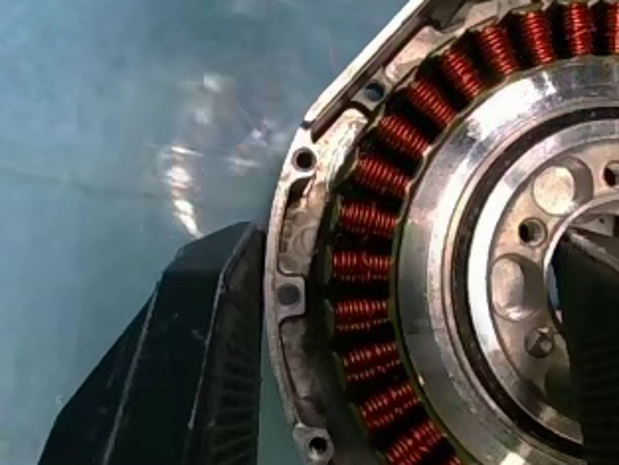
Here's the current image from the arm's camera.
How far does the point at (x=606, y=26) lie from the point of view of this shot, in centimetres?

Somewhere near 10.8 centimetres.

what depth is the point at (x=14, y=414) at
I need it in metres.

About 0.117 metres from the camera.

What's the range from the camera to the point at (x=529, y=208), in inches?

It's about 4.2 inches away.

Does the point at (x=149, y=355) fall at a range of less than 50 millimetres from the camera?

No.

